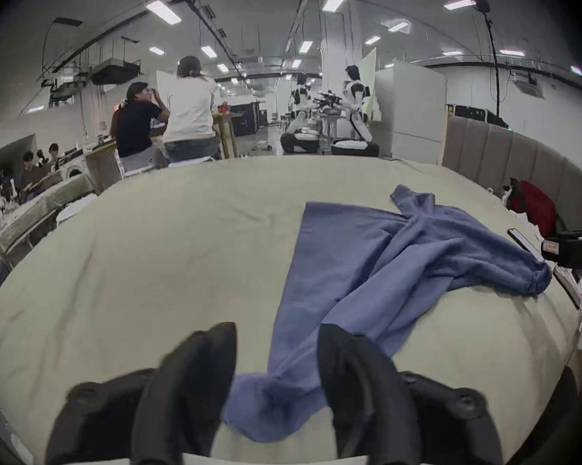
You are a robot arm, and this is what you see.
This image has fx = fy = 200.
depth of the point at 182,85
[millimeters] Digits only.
977

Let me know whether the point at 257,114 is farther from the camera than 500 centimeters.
Yes.

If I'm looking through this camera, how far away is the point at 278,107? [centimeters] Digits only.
618

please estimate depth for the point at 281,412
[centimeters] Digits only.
12

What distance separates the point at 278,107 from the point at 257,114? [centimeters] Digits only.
80

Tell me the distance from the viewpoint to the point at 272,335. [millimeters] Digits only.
178

